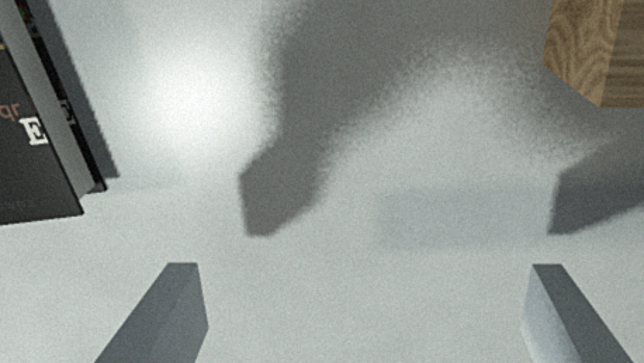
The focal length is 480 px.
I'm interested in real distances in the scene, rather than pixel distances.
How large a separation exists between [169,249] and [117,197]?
0.02 metres

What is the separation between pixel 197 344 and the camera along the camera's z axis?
0.09 m

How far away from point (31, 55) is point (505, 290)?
11.5 cm

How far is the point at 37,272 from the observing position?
123mm

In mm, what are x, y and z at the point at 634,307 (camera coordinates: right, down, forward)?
(80, 32, 117)

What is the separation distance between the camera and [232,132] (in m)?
0.10

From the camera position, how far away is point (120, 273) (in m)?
0.12

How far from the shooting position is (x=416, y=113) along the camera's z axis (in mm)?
96

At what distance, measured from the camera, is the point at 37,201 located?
0.10 meters

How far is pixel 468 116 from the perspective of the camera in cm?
9.6

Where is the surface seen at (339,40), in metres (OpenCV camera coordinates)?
(0.003, -0.027, 0.090)

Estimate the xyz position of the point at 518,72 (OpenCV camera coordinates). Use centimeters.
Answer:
(3.9, -2.2, 9.1)

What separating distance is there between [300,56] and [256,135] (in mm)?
19

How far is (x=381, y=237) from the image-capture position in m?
0.11

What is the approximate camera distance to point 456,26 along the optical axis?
0.09 meters

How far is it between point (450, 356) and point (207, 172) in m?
0.08
